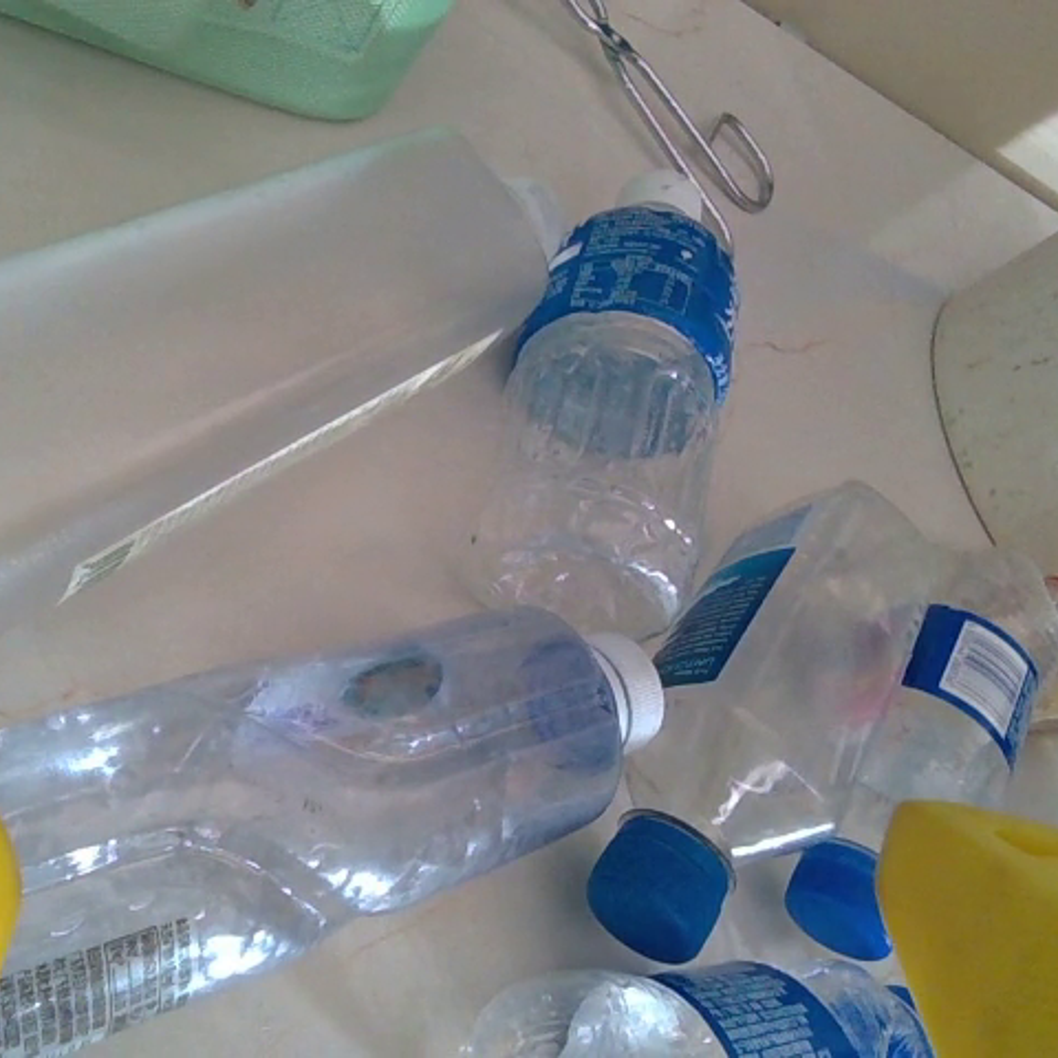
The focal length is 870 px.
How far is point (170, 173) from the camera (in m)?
0.239
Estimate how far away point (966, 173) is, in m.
0.562
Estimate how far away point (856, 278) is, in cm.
43.1
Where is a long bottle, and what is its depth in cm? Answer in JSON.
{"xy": [364, 761], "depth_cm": 16.0}
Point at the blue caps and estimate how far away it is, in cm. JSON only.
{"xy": [662, 882], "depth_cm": 20.3}
